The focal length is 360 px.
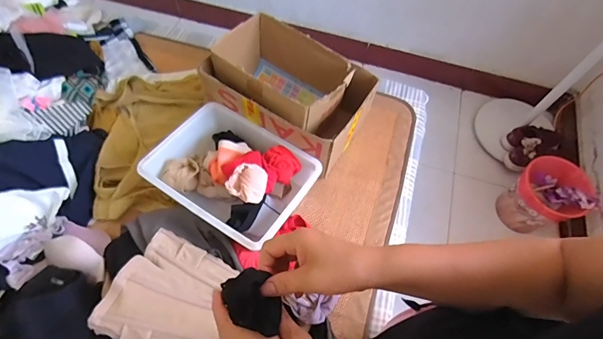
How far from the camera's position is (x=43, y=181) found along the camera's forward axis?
852mm

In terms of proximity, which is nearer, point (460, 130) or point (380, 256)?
point (380, 256)

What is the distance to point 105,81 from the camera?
1065mm

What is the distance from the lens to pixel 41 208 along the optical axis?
0.848 m

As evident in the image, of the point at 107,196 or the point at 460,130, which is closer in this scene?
the point at 107,196

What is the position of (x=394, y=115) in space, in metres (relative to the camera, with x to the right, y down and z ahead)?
(0.275, -0.159, 1.051)

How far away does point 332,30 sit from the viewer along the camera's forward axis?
172.2cm

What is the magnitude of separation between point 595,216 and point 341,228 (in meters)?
1.012

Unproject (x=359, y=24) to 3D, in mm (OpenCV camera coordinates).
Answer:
(269, -679, 1660)

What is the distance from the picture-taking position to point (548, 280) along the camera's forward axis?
33.6 centimetres

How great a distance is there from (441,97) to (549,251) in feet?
4.760

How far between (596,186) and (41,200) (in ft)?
5.647

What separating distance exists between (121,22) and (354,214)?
3.283ft

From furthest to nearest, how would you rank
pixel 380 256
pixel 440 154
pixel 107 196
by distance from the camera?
pixel 440 154, pixel 107 196, pixel 380 256

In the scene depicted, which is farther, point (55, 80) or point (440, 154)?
point (440, 154)

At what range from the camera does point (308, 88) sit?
3.412ft

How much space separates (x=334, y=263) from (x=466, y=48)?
5.509ft

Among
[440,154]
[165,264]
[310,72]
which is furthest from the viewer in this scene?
[440,154]

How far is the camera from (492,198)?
150.8 cm

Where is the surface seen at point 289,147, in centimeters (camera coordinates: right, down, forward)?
(-3.0, -5.7, 90.0)

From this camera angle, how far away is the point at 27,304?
673 millimetres

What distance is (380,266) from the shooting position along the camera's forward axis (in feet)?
1.123

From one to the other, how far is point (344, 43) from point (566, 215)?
113.3 centimetres
